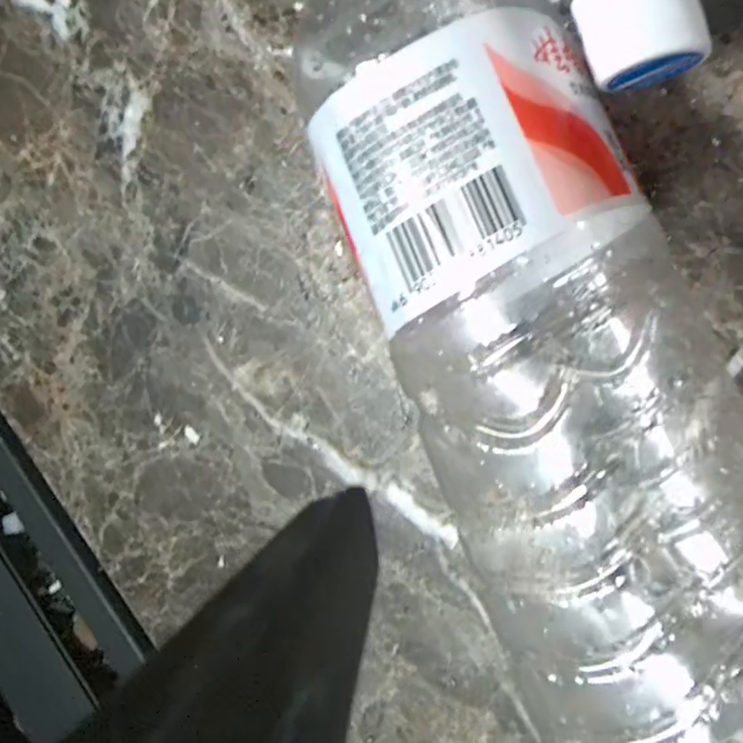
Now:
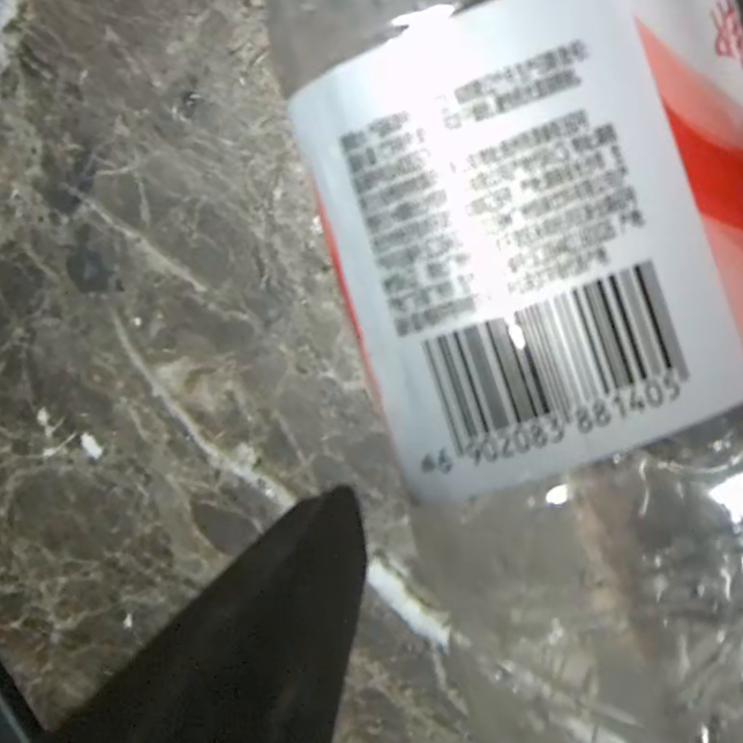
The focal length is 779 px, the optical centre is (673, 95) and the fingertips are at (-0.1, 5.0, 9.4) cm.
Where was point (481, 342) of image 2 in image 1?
[415, 225]
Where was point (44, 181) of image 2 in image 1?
[155, 253]
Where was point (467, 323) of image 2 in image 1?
[407, 217]
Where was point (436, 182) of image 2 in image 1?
[386, 144]
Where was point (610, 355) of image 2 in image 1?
[483, 218]
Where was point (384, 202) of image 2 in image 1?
[360, 162]
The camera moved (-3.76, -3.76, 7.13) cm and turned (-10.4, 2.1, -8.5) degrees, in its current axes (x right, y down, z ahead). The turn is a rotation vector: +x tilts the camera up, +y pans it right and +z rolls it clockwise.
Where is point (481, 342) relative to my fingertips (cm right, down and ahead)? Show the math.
Match in image 1: (415, 225)
Lens distortion: small
Without the rotation = (415, 225) rotated by (10.4, -2.1, 8.5) degrees = (379, 42)
Parallax in y = 42 - 342 = -300 px
Pixels from centre = 42 - 95 = -53 px
Depth = (focal length * move down - pixels from centre * move ahead) / parallax = (779 * (-3.76) - (-53) * 7.13) / (-300) = (-2929.04 - (-377.89)) / (-300) = -2551.15 / (-300) = 8.5 cm
Right of the camera ~ -2.1 cm
Down from the camera ~ 2.5 cm
From the fingertips = (right, down, depth) - fingertips = (-2.1, 2.5, 8.5) - (-0.1, 5.0, 9.4) = (-2.0, -2.5, -0.9) cm
Between the fingers? no
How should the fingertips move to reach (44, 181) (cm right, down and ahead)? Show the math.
Match in image 1: (155, 253)
Lens distortion: small
Without the rotation = (155, 253) rotated by (10.4, -2.1, 8.5) degrees = (111, 31)
Parallax in y = 31 - 181 = -150 px
Pixels from centre = 31 - 95 = -64 px
Depth = (focal length * move down - pixels from centre * move ahead) / parallax = (779 * (-3.76) - (-64) * 7.13) / (-150) = (-2929.04 - (-456.32)) / (-150) = -2472.72 / (-150) = 16.5 cm
Right of the camera = (x - centre x) * depth / focal length = (44 - 673) * 16.5 / 779 = -13.3 cm
Down from the camera = (y - centre y) * depth / focal length = (181 - 95) * 16.5 / 779 = 1.8 cm
From the fingertips = (right, down, depth) - fingertips = (-13.3, 1.8, 16.5) - (-0.1, 5.0, 9.4) = (-13.2, -3.2, 7.1) cm
Between the fingers? no
